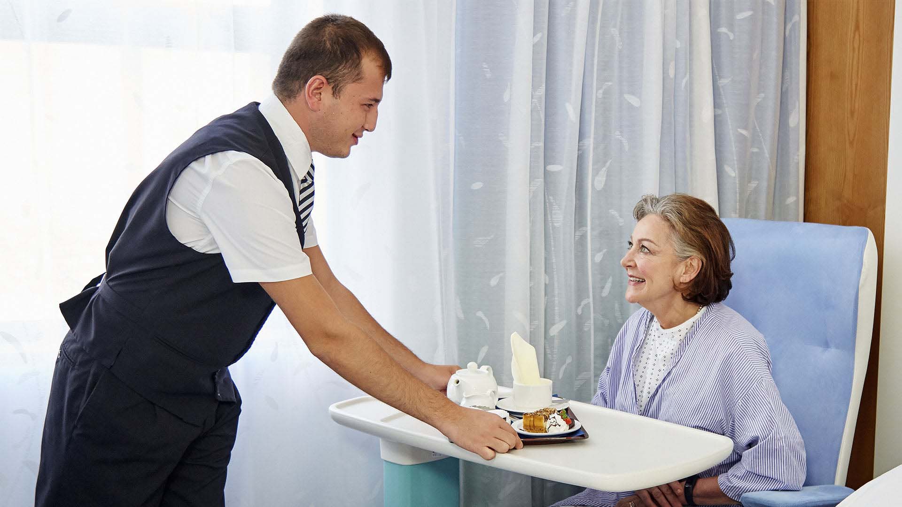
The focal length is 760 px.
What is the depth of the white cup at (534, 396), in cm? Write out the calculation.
Endpoints: (511, 394), (552, 394)
Actual size ~ 8.5 cm
Size in pixels = 552 - 511 = 41 px
Distance = focal length * actual size / size in pixels = 760 * 8.5 / 41 = 157.6 cm
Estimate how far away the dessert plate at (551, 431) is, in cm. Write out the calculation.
Endpoints: (511, 427), (582, 427)
Actual size ~ 13.6 cm
Size in pixels = 582 - 511 = 71 px
Distance = focal length * actual size / size in pixels = 760 * 13.6 / 71 = 145.6 cm
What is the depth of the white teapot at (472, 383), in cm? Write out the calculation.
Endpoints: (447, 386), (497, 386)
Actual size ~ 10.6 cm
Size in pixels = 497 - 447 = 50 px
Distance = focal length * actual size / size in pixels = 760 * 10.6 / 50 = 161.1 cm
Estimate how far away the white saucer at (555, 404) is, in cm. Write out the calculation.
Endpoints: (496, 406), (569, 405)
Actual size ~ 15.5 cm
Size in pixels = sqrt((569 - 496)**2 + (406 - 405)**2) = 73 px
Distance = focal length * actual size / size in pixels = 760 * 15.5 / 73 = 161.4 cm
